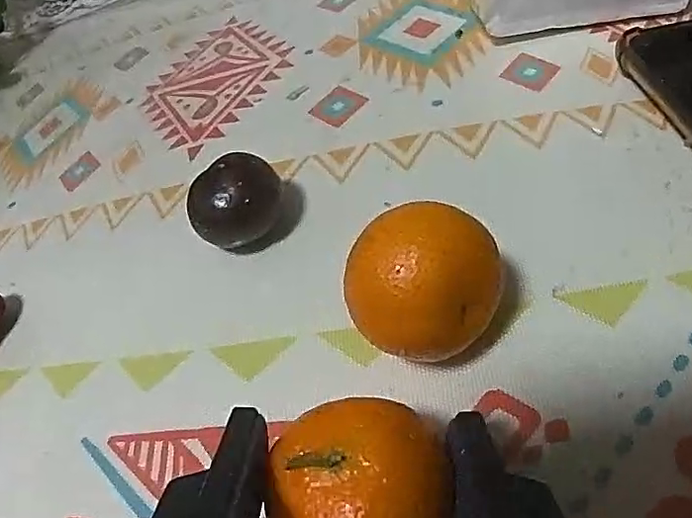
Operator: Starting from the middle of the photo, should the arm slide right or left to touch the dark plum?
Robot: left
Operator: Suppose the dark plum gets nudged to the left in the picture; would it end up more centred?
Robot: no
